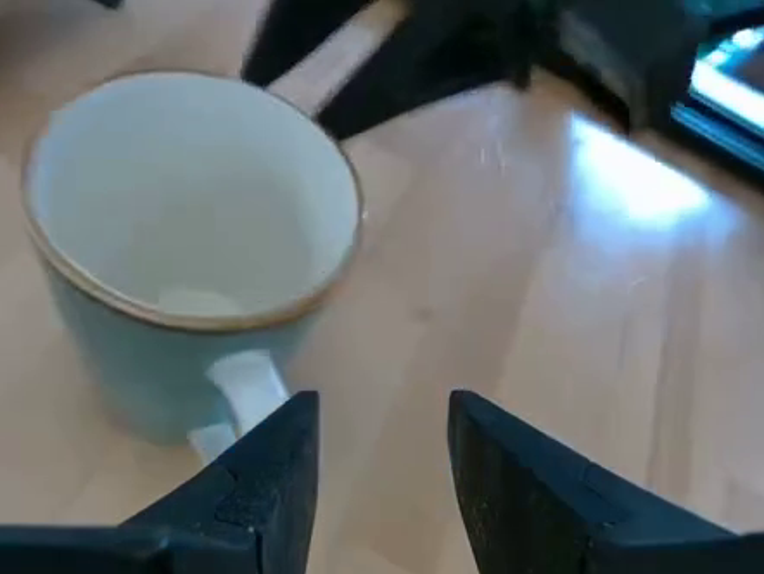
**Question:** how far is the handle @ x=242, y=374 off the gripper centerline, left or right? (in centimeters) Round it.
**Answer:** Probably 3 centimeters to the left.

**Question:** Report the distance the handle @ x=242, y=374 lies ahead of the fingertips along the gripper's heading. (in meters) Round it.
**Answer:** Looks like 0.04 meters.

